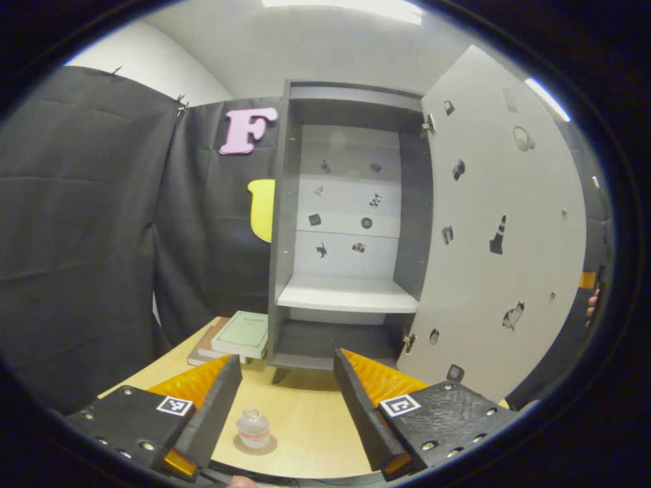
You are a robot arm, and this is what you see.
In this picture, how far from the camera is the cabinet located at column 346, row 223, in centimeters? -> Maybe 74.7 cm.
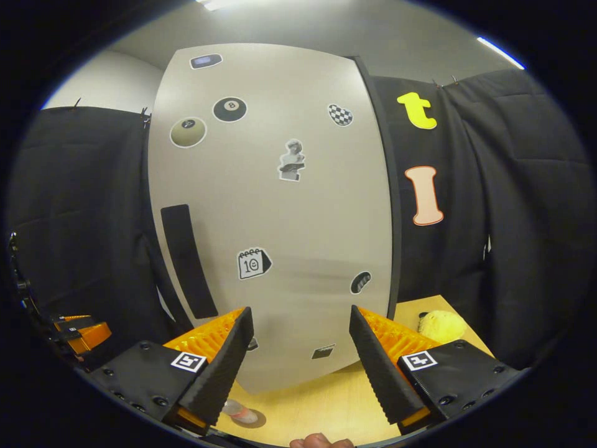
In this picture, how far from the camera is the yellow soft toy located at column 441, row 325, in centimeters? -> Maybe 44.1 cm.
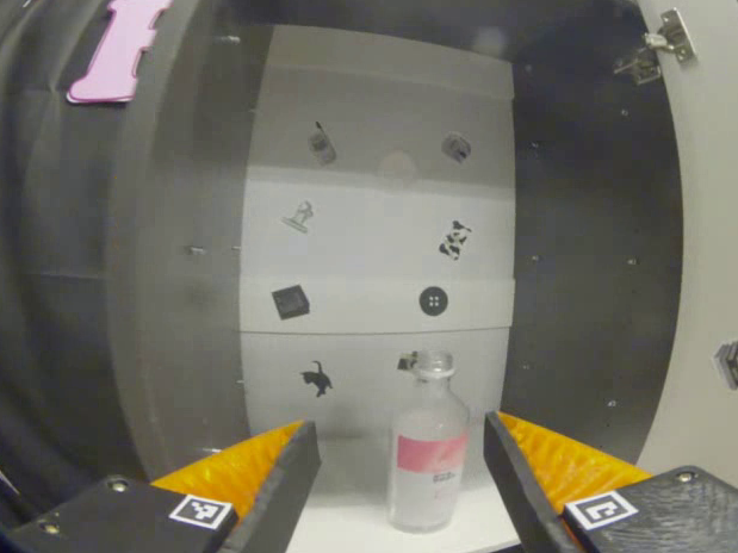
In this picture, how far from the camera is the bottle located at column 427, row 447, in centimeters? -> Maybe 25.3 cm.
